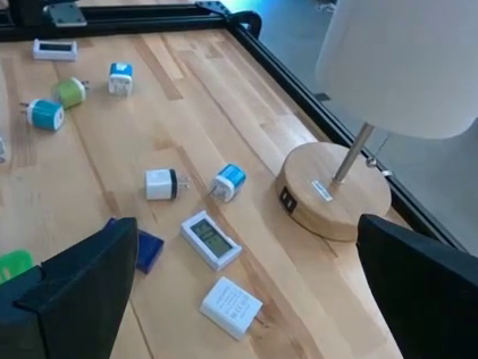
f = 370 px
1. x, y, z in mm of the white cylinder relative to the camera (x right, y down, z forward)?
(149, -99, 257)
